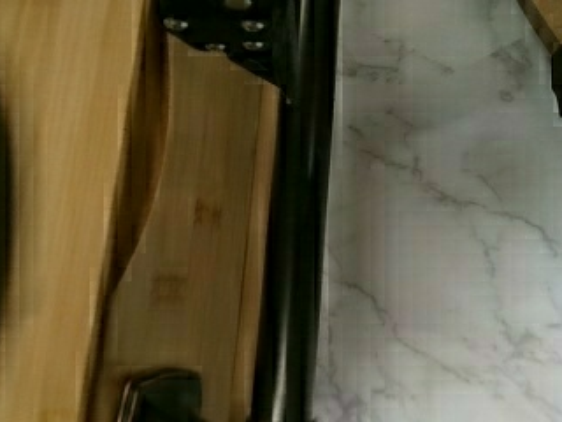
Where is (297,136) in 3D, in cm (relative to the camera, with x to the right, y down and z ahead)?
(0.6, -2.8, 20.0)

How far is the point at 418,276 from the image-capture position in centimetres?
26.5

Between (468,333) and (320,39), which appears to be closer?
(320,39)

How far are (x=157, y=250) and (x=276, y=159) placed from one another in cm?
5.5

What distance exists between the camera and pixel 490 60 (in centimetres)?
27.4

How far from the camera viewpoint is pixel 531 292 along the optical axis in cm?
24.4

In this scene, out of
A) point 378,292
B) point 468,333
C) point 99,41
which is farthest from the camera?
point 378,292

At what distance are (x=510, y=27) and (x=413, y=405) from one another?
7.70 inches

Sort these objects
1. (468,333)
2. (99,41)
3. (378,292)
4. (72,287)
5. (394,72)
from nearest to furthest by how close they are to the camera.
(72,287), (99,41), (468,333), (378,292), (394,72)

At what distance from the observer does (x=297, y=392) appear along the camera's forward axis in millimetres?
180

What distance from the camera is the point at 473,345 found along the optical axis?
249mm

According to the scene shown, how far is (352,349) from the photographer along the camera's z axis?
270 millimetres

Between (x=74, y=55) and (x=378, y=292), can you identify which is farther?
(x=378, y=292)

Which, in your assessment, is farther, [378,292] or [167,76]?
[378,292]

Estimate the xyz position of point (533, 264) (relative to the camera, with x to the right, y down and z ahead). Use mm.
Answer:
(117, 25, 246)

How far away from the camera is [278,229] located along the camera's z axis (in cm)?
19.3

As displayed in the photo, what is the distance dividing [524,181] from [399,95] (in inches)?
3.13

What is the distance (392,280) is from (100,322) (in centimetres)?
14.8

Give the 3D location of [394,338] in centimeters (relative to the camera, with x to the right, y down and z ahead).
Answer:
(5.6, 6.2, 26.4)

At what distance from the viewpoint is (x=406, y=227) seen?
273mm

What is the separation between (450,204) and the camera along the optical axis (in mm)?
267

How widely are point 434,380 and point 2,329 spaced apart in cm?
18.1

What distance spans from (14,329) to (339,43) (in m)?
0.222
